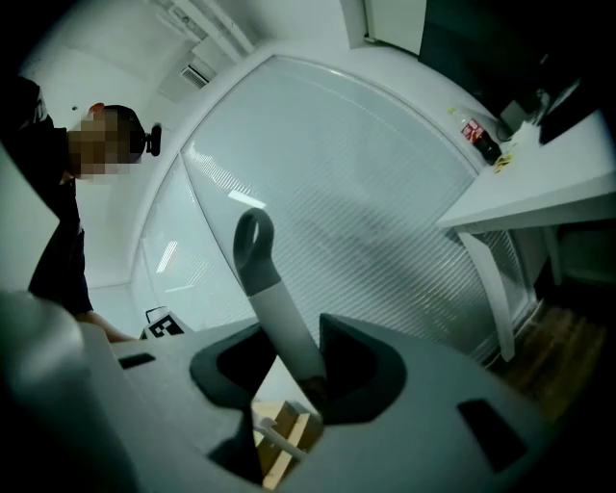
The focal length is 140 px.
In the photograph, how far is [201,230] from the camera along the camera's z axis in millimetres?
773

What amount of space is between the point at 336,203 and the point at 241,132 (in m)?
0.727

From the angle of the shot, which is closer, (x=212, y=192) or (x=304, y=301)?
(x=304, y=301)

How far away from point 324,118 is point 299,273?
0.717 m

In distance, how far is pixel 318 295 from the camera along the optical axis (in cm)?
56.8

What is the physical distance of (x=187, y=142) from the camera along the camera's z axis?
2.924 ft

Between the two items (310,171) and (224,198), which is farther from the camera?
(224,198)

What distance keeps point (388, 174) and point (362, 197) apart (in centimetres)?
14.1

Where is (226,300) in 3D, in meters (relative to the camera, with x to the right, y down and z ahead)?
(-0.415, 0.298, 0.714)

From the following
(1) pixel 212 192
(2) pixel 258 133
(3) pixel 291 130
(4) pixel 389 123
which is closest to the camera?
(4) pixel 389 123

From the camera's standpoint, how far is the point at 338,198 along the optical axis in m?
0.542

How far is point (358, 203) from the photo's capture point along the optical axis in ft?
1.702

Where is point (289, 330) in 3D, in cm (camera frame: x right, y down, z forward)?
(-0.8, 5.1, 8.1)

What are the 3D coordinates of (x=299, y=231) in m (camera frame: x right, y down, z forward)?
(-0.013, -0.060, 0.591)

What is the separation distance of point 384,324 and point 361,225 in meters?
0.397

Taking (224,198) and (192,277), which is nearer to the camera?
(224,198)

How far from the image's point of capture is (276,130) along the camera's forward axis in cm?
62.2

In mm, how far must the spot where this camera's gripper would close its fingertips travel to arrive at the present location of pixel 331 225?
479

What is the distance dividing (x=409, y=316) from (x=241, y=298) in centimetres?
75.7

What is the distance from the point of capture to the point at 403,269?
47.0cm

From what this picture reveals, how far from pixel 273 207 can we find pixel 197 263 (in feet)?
2.020

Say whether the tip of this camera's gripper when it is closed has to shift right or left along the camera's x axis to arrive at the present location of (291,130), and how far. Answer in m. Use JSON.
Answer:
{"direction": "left", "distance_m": 0.051}

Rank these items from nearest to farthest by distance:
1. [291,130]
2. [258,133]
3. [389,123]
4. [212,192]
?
[389,123] → [291,130] → [258,133] → [212,192]

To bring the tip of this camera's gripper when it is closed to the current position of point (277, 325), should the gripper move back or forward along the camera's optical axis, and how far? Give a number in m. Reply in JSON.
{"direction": "back", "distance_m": 0.026}

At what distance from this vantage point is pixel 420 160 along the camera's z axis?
1.419ft

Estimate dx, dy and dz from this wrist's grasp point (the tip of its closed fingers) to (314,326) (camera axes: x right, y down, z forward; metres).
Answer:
(0.054, 0.289, 0.463)

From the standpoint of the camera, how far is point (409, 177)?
45.3cm
